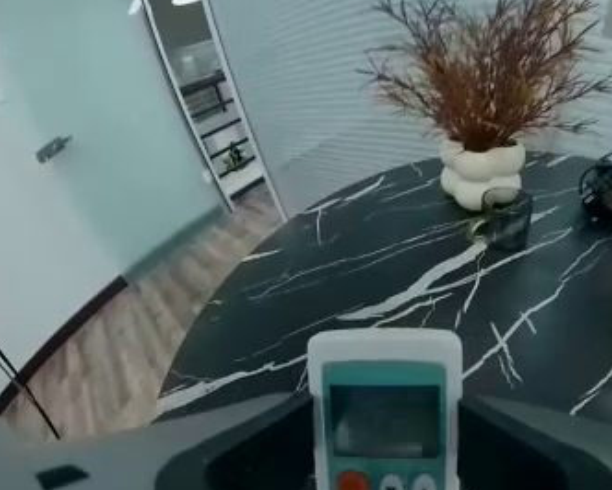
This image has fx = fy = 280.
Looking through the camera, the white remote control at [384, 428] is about 3.4 in away.
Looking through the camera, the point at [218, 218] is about 83.6 in away.
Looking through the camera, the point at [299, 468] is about 3.3 in away.
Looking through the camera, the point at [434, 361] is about 3.3 in away.
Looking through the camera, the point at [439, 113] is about 10.7 in away.
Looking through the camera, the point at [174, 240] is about 77.0 in away.
